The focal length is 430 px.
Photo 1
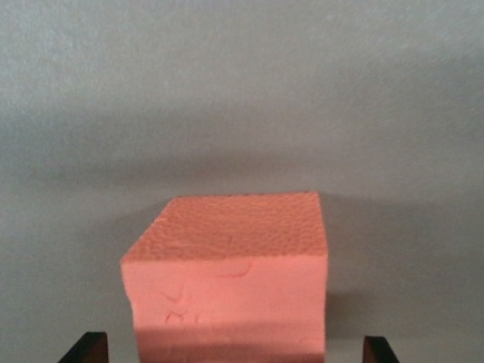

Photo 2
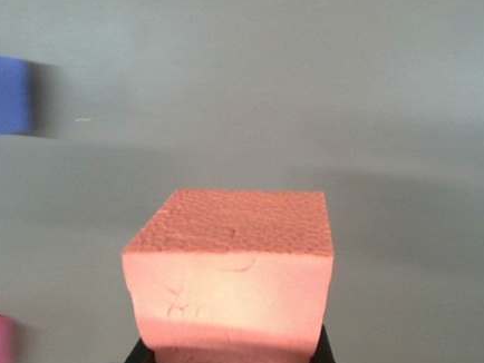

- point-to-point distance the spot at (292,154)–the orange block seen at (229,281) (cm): 24
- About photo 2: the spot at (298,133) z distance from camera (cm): 35
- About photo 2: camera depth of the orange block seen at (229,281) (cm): 12
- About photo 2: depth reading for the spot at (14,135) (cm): 37
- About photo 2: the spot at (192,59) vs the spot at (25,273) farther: spot at (25,273)
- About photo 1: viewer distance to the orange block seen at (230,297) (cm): 12
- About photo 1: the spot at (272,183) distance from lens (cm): 17
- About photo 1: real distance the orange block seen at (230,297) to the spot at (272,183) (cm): 6
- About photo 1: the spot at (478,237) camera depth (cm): 17
